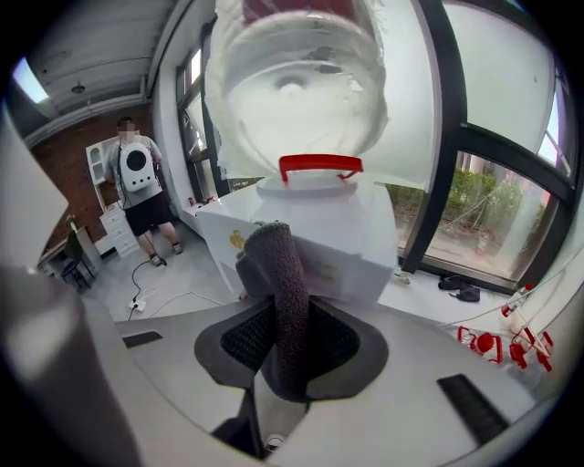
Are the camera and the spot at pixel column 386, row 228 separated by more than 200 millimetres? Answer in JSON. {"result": false}
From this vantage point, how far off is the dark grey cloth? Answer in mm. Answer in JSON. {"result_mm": 96}
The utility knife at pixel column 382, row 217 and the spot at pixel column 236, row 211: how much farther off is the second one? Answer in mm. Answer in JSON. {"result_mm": null}
